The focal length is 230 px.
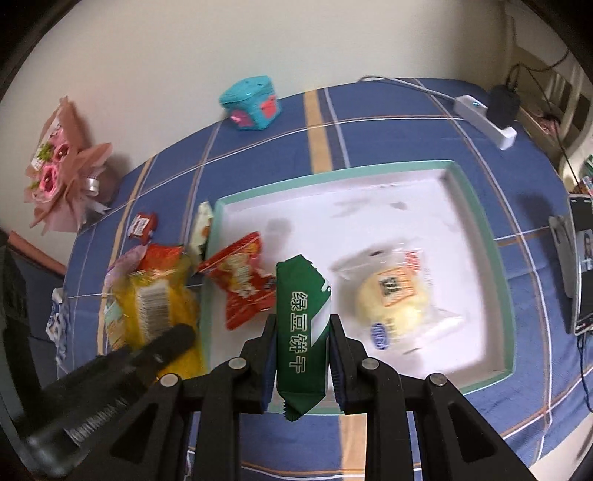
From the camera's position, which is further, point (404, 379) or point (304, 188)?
point (304, 188)

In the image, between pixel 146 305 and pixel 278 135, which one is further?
pixel 278 135

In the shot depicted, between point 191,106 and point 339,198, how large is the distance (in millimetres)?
420

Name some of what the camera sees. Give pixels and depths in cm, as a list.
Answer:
- white tray [478, 207]: 17.8 cm
- green biscuit packet [302, 332]: 10.4 cm
- pale bun [393, 300]: 15.4 cm
- red packet [244, 281]: 20.5 cm

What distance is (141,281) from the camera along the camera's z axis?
0.129m

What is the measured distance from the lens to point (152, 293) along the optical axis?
126mm

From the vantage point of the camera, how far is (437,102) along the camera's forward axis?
0.930 feet

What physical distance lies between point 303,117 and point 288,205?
195 millimetres

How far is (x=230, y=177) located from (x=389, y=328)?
0.301 meters

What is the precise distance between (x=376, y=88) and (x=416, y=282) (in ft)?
1.322

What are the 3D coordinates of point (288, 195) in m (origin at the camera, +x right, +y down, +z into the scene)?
(-0.014, -0.078, 0.267)

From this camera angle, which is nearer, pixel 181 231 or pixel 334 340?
pixel 334 340

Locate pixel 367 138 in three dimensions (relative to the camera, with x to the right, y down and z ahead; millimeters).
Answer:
(96, -174, 282)

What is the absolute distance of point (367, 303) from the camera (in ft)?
0.540

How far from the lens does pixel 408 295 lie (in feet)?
0.494

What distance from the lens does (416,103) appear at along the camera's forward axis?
293 millimetres

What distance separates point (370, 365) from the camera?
7.5cm

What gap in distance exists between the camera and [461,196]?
0.665 feet
